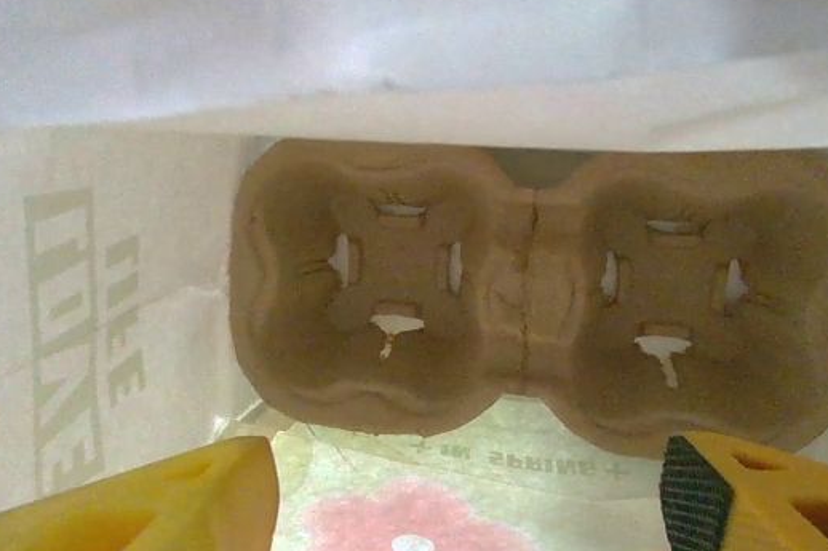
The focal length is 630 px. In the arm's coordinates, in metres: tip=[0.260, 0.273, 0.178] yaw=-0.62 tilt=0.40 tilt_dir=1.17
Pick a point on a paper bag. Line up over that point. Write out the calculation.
Paper bag: at (69, 312)
Where the gripper would land: (502, 311)
Error right in the picture ≈ -0.099 m
Error up in the picture ≈ 0.014 m
Picture right, in the arm's axes = (cos(yaw), sin(yaw)) = (cos(-0.62), sin(-0.62)) = (0.814, -0.581)
Picture up, in the arm's axes = (-sin(yaw), cos(yaw)) = (0.581, 0.814)
Move = error right × picture right + error up × picture up = -0.099 × (0.814, -0.581) + 0.014 × (0.581, 0.814) = (-0.072, 0.069) m
Goal = tip + move = (0.260, 0.273) + (-0.072, 0.069) = (0.188, 0.342) m
Distance to move = √((-0.072)² + 0.069²) = 0.100 m
Lined up before moving (within 0.02 m)? 0.100 ≥ 0.02, so no
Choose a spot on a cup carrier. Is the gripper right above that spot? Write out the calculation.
Cup carrier: at (549, 288)
Where the gripper would land: (502, 311)
Error right in the picture ≈ 0.015 m
Error up in the picture ≈ 0.008 m
Picture right, in the arm's axes = (cos(yaw), sin(yaw)) = (cos(-0.62), sin(-0.62)) = (0.814, -0.581)
Picture up, in the arm's axes = (-sin(yaw), cos(yaw)) = (0.581, 0.814)
Move = error right × picture right + error up × picture up = 0.015 × (0.814, -0.581) + 0.008 × (0.581, 0.814) = (0.017, -0.002) m
Goal = tip + move = (0.260, 0.273) + (0.017, -0.002) = (0.277, 0.271) m
Distance to move = √(0.017² + (-0.002)²) = 0.017 m
Lined up (within 0.02 m)? 0.017 < 0.02, so yes
